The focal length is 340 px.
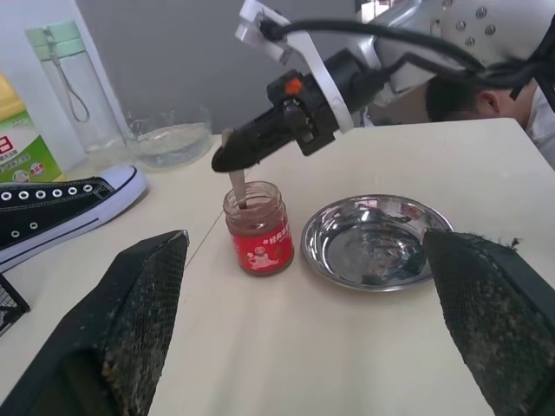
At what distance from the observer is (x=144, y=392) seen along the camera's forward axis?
0.222ft

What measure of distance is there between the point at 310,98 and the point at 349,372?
0.20 m

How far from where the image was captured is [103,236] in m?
0.45

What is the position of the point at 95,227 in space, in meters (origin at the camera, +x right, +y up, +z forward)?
(-0.246, -0.021, 0.467)

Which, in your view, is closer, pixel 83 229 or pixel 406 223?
pixel 406 223

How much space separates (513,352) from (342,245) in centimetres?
28.2

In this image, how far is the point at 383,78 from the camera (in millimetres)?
244

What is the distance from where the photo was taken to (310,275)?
0.33m

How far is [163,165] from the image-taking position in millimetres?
612

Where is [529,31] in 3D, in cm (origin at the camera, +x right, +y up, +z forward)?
(15.9, 11.4, 21.1)

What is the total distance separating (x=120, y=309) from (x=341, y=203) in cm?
33.0

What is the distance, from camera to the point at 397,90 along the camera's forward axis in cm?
25.2

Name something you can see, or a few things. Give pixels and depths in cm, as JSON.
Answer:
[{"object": "open jam", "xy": [257, 227], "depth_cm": 30.3}, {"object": "spoon", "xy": [238, 185], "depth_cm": 31.5}]

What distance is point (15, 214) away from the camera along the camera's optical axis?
41.1cm

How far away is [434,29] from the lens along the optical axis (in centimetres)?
23.0

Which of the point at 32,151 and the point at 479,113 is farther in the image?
the point at 479,113

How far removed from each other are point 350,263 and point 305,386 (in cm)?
12.3

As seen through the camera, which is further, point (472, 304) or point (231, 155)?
point (231, 155)
